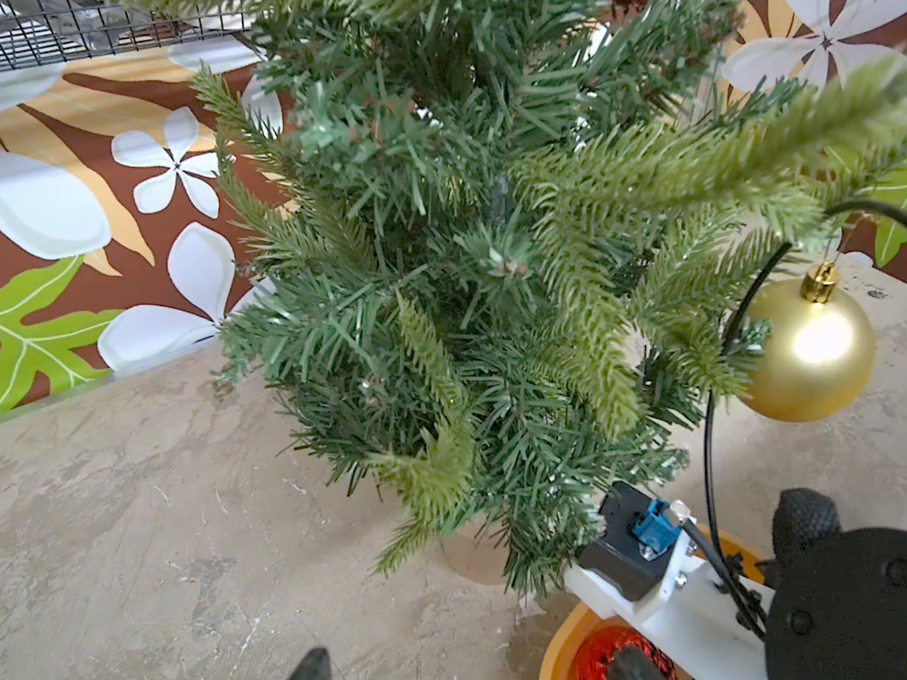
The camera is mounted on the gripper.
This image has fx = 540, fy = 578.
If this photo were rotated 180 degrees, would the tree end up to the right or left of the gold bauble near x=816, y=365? right
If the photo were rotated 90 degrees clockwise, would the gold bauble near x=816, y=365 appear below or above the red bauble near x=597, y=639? below
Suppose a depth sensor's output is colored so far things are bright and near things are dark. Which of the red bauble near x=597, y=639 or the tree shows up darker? the tree
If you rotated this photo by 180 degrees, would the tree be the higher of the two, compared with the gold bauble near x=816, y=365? no
